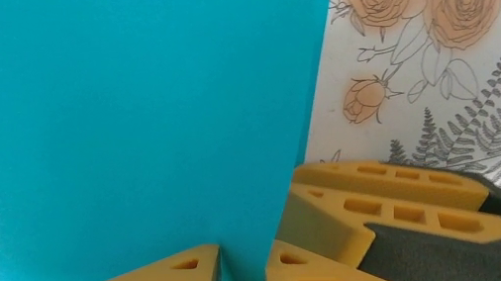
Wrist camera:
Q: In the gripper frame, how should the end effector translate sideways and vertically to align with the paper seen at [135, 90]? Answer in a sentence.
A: The in-plane displacement from the gripper axis to the paper seen at [135, 90] amounts to 0.024 m to the left and 0.038 m up.
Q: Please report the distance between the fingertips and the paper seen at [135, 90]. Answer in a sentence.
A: Measured at the fingertips, my distance to the paper seen at [135, 90] is 0.048 m.
